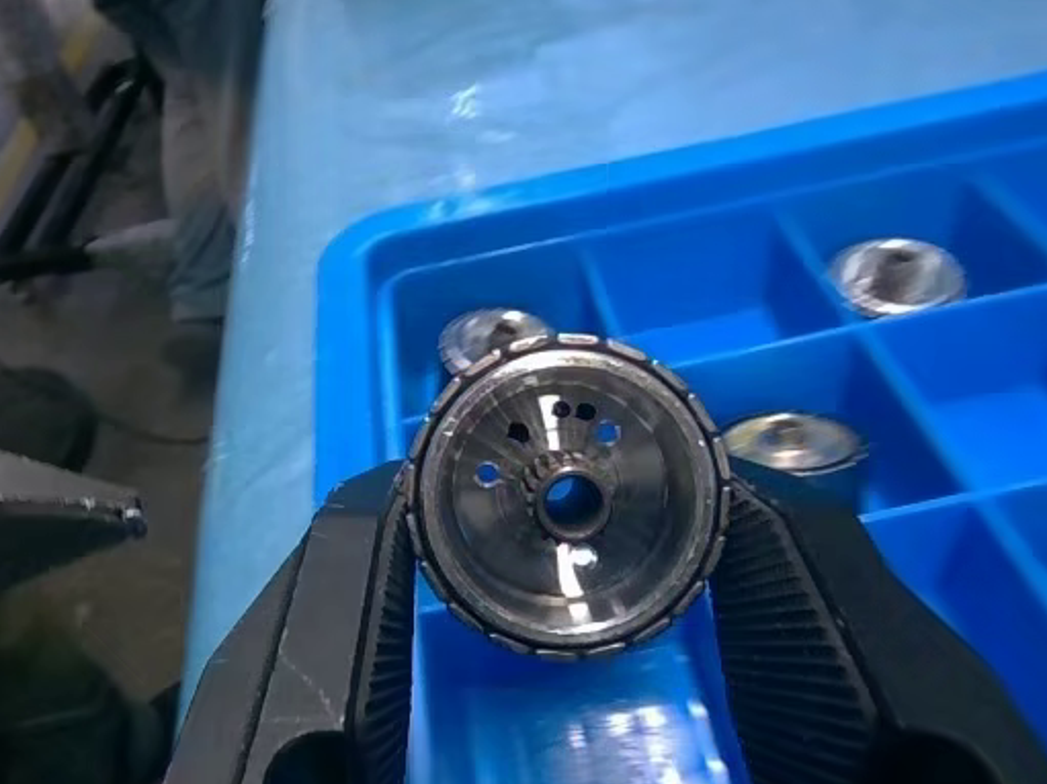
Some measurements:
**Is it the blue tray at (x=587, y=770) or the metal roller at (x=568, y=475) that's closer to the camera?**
metal roller

